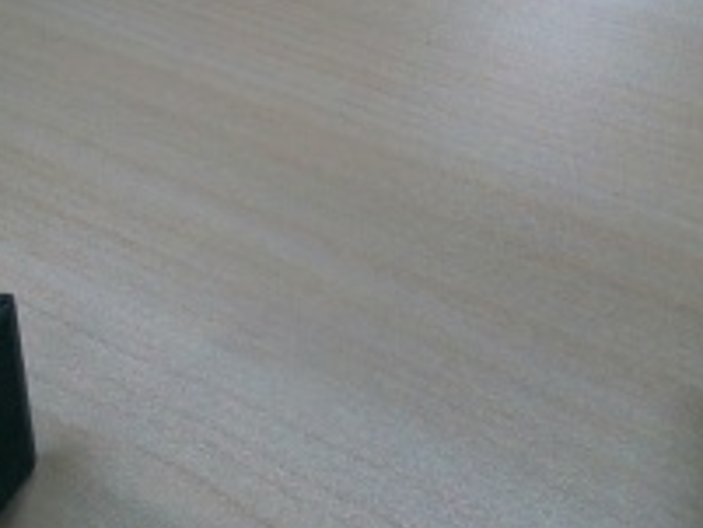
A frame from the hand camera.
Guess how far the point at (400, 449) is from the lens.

The z-distance from the camera to the point at (400, 449) is 9.7 cm.

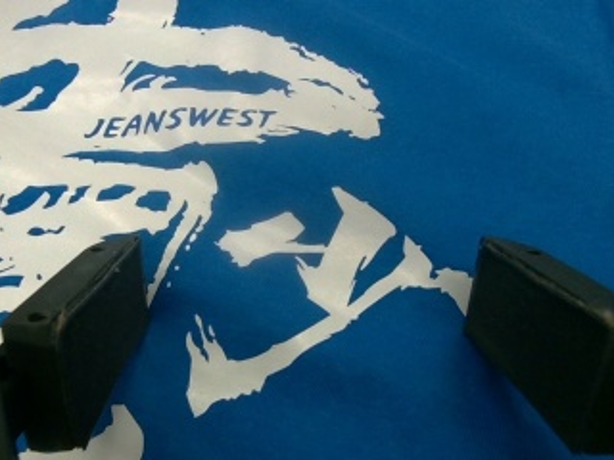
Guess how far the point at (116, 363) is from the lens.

The z-distance from the camera to the point at (116, 363) is 7.2 cm.

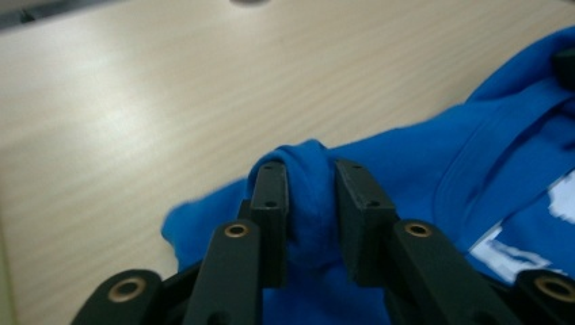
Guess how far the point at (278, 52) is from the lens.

The z-distance from the camera to the point at (278, 52) is 25.6 cm.

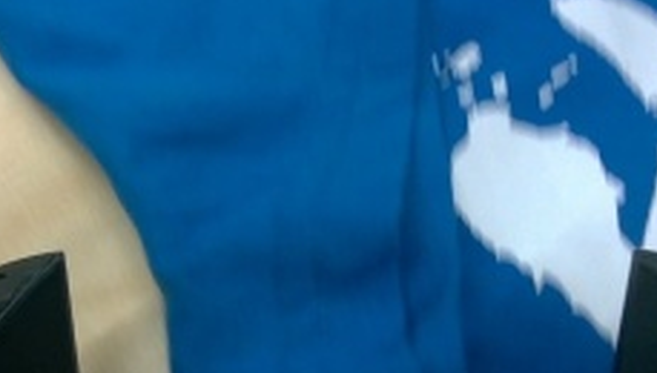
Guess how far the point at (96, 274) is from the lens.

The z-distance from the camera to the point at (96, 274) is 11.0 cm.

